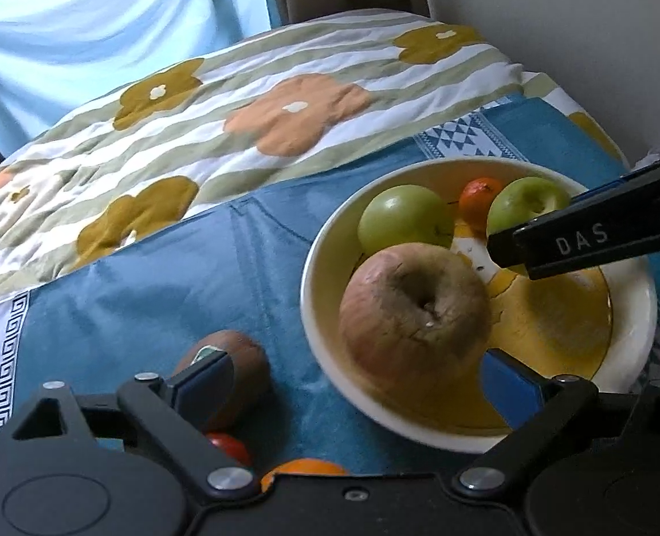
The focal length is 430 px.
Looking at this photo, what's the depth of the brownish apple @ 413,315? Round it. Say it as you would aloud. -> eighteen centimetres
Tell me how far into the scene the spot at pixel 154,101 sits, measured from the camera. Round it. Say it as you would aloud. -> ninety-nine centimetres
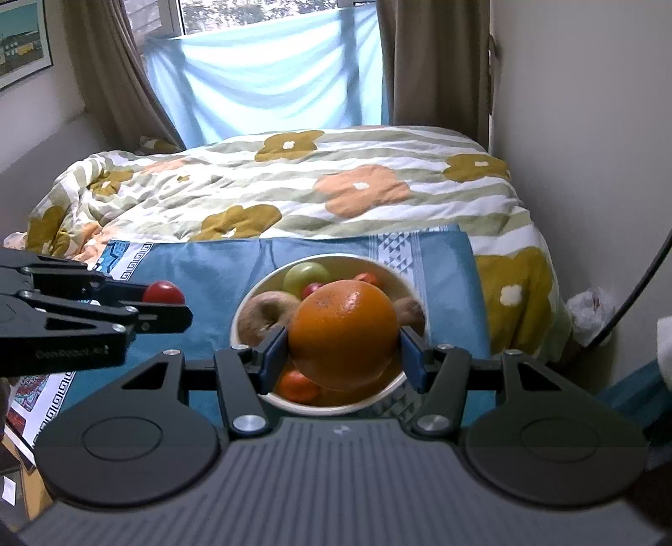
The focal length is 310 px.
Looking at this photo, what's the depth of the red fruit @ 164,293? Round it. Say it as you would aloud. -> eighteen centimetres
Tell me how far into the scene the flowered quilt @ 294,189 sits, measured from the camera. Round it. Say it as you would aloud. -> ninety-five centimetres
